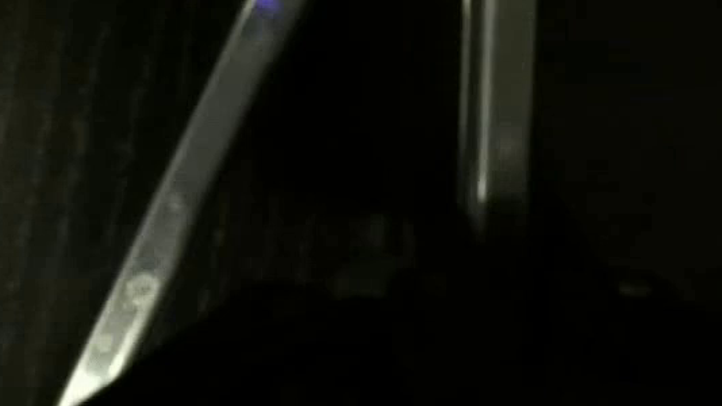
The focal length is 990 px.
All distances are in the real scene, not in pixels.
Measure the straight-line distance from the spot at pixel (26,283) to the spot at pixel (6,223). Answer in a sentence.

Going straight from the spot at pixel (26,283) to the spot at pixel (6,223) covers 1.1 cm.

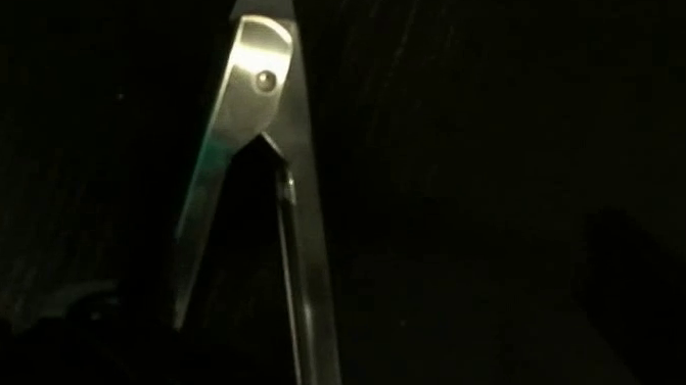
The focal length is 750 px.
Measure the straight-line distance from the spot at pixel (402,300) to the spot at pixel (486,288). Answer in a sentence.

Going straight from the spot at pixel (402,300) to the spot at pixel (486,288) covers 2.6 cm.

